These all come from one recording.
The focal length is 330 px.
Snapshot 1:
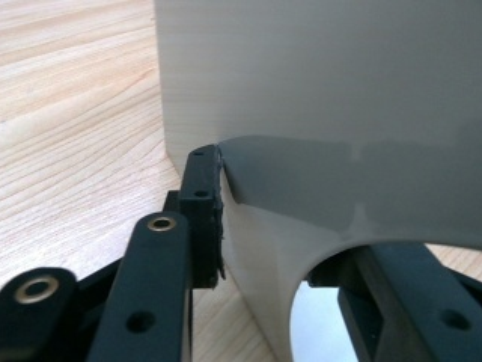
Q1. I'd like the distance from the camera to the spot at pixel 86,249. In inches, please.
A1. 5.3

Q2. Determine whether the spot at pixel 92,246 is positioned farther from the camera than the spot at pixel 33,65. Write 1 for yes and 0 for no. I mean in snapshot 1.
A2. 0

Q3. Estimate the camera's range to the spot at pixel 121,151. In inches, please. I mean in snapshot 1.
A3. 6.8

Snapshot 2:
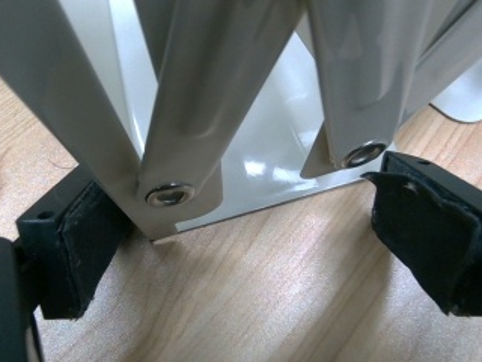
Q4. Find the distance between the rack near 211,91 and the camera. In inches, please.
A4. 1.7

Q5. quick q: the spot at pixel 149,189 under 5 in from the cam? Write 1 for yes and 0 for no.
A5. 1

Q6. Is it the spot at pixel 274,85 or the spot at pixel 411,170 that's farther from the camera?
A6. spot at pixel 274,85

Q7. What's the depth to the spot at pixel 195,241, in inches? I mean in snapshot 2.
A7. 3.8

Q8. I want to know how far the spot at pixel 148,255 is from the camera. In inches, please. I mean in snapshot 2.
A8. 3.7

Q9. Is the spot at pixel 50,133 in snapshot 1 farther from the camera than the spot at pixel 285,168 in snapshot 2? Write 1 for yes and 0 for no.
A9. 1

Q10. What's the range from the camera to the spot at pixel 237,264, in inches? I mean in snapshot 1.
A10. 5.0

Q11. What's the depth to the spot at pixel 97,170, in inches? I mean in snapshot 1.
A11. 6.4

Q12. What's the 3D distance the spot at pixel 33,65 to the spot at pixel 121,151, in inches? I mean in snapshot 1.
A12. 3.9

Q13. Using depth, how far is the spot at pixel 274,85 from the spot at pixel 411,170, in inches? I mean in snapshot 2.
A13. 2.4

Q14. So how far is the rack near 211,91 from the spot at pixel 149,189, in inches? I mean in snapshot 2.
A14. 1.0

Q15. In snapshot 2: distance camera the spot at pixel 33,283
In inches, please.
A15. 2.4

